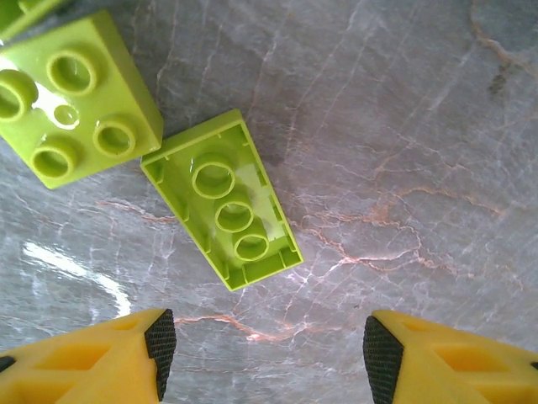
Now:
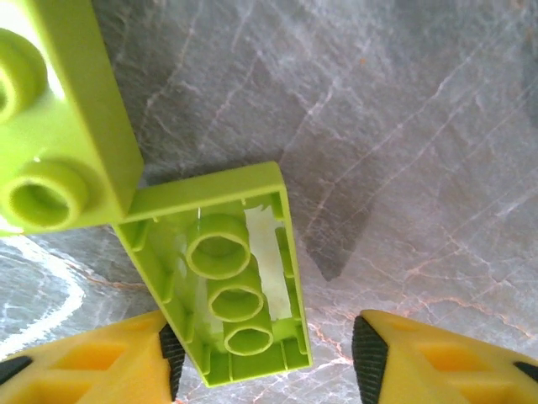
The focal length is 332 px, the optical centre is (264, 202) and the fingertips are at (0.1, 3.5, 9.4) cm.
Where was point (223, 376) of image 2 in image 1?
[240, 280]
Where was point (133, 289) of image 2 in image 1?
[174, 221]
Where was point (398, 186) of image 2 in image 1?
[345, 101]
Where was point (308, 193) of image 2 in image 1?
[280, 119]
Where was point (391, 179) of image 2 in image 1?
[337, 97]
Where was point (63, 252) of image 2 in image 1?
[122, 198]
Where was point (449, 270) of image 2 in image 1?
[408, 163]
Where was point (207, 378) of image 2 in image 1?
[228, 282]
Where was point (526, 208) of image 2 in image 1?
[451, 99]
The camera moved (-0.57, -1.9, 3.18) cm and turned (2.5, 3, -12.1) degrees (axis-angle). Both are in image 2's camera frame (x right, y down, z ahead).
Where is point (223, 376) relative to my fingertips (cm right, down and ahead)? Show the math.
Same point in image 1: (240, 280)
Lens distortion: small
Without the rotation = (240, 280) rotated by (-2.5, -3, 12.1) degrees = (205, 287)
Disparity in y = 287 - 376 = -89 px
Pixels from centre = 287 - 202 = 85 px
Depth = (focal length * move down - pixels from centre * move ahead) / disparity = (332 * (-1.9) - 85 * 3.18) / (-89) = (-630.8 - 270.3) / (-89) = -901.1 / (-89) = 10.1 cm
Right of the camera = (x - centre x) * depth / focal length = (223 - 264) * 10.1 / 332 = -1.2 cm
Down from the camera = (y - centre y) * depth / focal length = (376 - 202) * 10.1 / 332 = 5.3 cm
Offset = (right, down, depth) - fingertips = (-1.2, 5.3, 10.1) - (0.1, 3.5, 9.4) = (-1.3, 1.8, 0.7) cm
Between the fingers? no
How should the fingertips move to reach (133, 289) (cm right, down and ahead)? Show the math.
Same point in image 1: (174, 221)
Lens distortion: small
Without the rotation = (174, 221) rotated by (-2.5, -3, 12.1) degrees = (151, 214)
Disparity in y = 214 - 289 = -75 px
Pixels from centre = 214 - 202 = 12 px
Depth = (focal length * move down - pixels from centre * move ahead) / disparity = (332 * (-1.9) - 12 * 3.18) / (-75) = (-630.8 - 38.16) / (-75) = -668.96 / (-75) = 8.9 cm
Right of the camera = (x - centre x) * depth / focal length = (133 - 264) * 8.9 / 332 = -3.5 cm
Down from the camera = (y - centre y) * depth / focal length = (289 - 202) * 8.9 / 332 = 2.3 cm
Offset = (right, down, depth) - fingertips = (-3.5, 2.3, 8.9) - (0.1, 3.5, 9.4) = (-3.6, -1.2, -0.5) cm
Between the fingers? maybe
